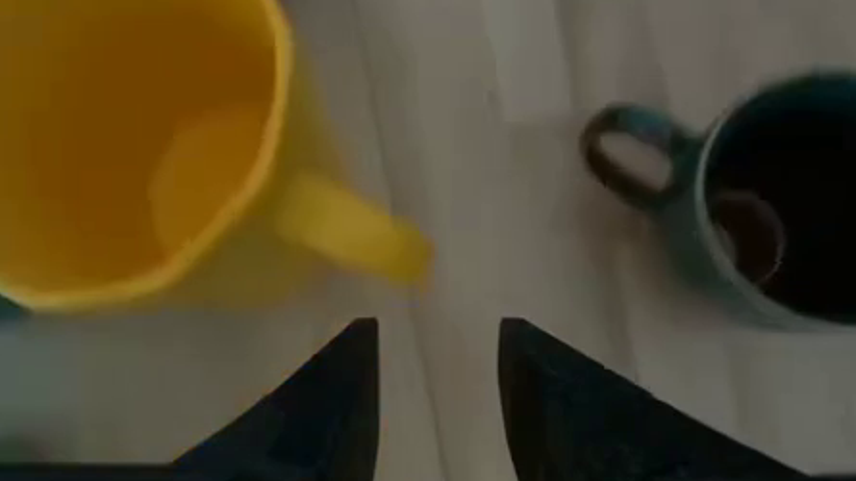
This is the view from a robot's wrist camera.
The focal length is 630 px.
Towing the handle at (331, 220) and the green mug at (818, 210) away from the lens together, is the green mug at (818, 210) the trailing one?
No

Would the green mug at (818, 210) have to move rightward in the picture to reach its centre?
No

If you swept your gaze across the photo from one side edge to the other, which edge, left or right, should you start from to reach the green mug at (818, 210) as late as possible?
Left

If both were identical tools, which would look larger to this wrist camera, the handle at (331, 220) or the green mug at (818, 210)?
The handle

